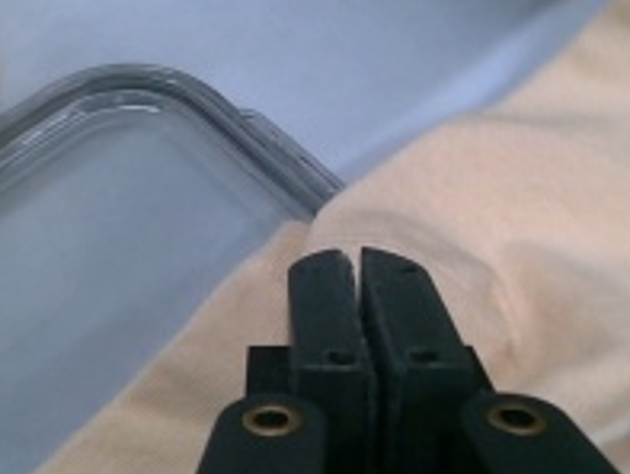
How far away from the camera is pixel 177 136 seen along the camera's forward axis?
0.548ft

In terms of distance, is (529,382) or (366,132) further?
(366,132)

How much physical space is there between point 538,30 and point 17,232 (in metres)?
0.146

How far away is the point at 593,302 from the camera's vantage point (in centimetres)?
13.2

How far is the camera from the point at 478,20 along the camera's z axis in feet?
0.642

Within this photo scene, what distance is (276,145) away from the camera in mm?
168

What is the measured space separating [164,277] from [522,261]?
0.244ft

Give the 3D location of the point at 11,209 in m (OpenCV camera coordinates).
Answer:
(-0.069, -0.006, 0.154)

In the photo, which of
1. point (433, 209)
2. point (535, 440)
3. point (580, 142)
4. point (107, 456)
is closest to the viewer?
point (535, 440)

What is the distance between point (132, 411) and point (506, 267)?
76 mm

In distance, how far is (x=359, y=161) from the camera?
16.9 centimetres

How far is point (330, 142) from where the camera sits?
0.171 meters

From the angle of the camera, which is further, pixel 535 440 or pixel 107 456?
pixel 107 456

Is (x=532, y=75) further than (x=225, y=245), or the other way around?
(x=532, y=75)

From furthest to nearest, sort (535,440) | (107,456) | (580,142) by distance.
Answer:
(580,142) → (107,456) → (535,440)

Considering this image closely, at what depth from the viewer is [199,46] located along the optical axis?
0.182 m

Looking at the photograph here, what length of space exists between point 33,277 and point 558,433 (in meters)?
0.116

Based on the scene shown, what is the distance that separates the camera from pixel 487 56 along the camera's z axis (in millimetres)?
190

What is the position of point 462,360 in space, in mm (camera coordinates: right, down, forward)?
(16, 14, 76)

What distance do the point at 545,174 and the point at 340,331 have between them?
3.48 inches

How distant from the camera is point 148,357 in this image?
0.141m

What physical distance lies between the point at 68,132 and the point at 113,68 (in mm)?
21

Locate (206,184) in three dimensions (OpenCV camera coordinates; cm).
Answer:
(-2.6, -1.2, 16.1)
